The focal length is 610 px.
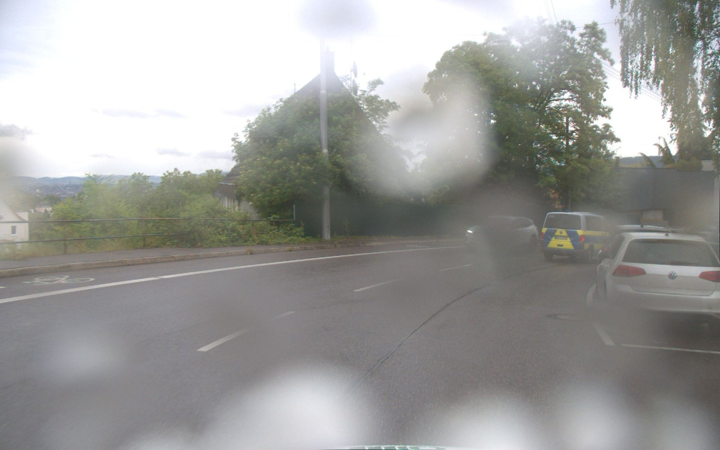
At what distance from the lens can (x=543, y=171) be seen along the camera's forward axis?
4010 centimetres

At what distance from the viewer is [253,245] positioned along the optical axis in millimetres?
19784

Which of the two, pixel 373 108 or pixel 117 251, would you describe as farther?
pixel 373 108

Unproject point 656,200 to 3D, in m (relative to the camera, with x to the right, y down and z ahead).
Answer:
(26.18, -1.78, 54.47)

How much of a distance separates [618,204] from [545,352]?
4268 centimetres

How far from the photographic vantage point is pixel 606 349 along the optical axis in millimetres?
7657

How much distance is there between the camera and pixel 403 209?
32.3 meters

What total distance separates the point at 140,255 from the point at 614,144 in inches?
1511

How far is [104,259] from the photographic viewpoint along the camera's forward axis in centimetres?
1450

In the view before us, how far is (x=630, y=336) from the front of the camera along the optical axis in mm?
8626

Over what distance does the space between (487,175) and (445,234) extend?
20.7 feet

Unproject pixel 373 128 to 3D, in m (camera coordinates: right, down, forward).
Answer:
(0.35, -4.15, 28.45)

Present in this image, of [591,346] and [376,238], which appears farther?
[376,238]

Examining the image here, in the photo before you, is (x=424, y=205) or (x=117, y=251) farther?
(x=424, y=205)

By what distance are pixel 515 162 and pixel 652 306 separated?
33.1 m

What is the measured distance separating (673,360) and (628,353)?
73.2 inches

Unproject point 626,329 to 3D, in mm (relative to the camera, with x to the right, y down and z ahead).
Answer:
(3919, 1552, 9116)

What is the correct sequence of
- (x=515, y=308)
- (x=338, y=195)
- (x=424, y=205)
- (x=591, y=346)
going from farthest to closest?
(x=424, y=205) > (x=338, y=195) > (x=515, y=308) > (x=591, y=346)

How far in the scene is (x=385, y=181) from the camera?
28399mm

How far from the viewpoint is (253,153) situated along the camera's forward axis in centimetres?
2677

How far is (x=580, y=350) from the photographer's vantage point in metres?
7.41

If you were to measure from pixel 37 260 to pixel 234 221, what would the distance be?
903 centimetres

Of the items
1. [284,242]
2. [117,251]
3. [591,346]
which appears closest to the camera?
[591,346]
